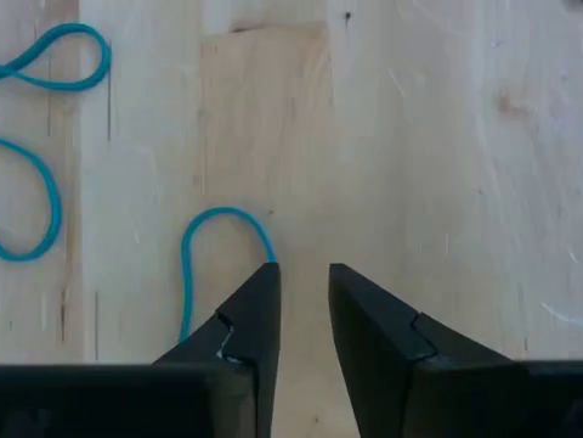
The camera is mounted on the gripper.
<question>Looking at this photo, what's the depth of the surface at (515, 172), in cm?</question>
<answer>12.4</answer>
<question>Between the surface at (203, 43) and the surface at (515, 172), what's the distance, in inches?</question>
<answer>4.3</answer>
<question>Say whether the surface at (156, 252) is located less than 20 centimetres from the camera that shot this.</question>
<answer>yep</answer>
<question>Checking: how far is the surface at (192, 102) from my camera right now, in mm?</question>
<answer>134</answer>
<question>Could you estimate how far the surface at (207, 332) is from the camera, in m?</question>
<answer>0.067</answer>
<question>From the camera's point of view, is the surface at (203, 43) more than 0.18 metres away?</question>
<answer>nope</answer>
